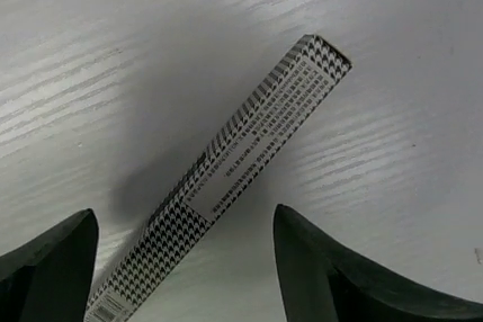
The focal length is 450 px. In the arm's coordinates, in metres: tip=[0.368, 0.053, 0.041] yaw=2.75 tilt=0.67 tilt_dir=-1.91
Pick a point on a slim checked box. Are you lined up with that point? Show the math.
Slim checked box: pixel (221, 182)
Spot straight below the gripper: (185, 215)
Offset right in the picture ≈ 0.012 m
Offset up in the picture ≈ 0.012 m
Picture right, in the arm's axes = (cos(yaw), sin(yaw)) = (cos(2.75), sin(2.75)) = (-0.924, 0.382)
Picture up, in the arm's axes = (-sin(yaw), cos(yaw)) = (-0.382, -0.924)
Move = offset right × picture right + offset up × picture up = 0.012 × (-0.924, 0.382) + 0.012 × (-0.382, -0.924) = (-0.016, -0.007) m
Goal = tip + move = (0.368, 0.053) + (-0.016, -0.007) = (0.352, 0.046) m
Length of the move = √((-0.016)² + (-0.007)²) = 0.017 m
Lined up (within 0.02 m)? 0.017 < 0.02, so yes
